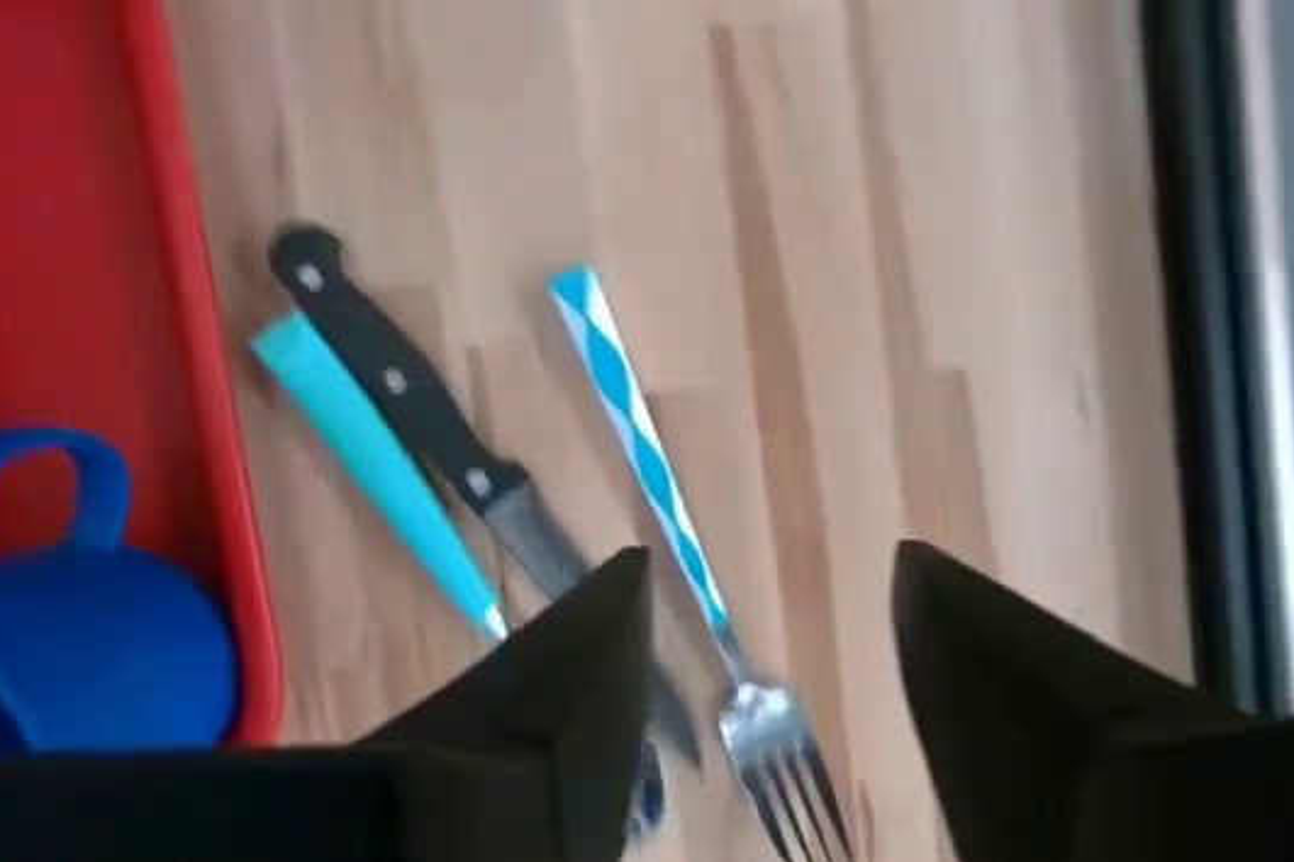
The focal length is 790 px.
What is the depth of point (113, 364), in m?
0.240
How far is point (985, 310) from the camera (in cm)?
26.0
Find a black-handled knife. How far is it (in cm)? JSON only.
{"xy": [383, 361], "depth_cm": 23.9}
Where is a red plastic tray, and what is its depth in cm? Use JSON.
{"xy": [59, 320], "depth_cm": 23.8}
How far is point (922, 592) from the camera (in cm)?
8.9
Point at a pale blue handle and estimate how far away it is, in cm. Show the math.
Position in the image: (578, 293)
Edge pixels: (568, 271), (724, 633)
Span in pixels = sqrt((724 - 568)**2 + (633 - 271)**2) = 394 px
Real span ~ 12.6 cm
Depth = focal length * real span / span in pixels = 790 * 12.6 / 394 = 25.3 cm
